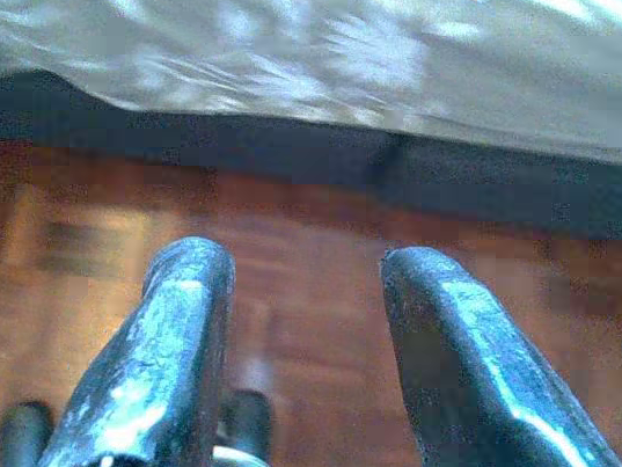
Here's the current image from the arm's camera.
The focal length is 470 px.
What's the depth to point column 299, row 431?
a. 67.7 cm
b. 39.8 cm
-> a
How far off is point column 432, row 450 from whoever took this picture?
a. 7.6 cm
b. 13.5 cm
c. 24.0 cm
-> a
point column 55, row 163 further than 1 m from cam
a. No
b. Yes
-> a
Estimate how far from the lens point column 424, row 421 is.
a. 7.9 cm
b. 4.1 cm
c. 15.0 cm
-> a
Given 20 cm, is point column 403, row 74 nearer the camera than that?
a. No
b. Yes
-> a
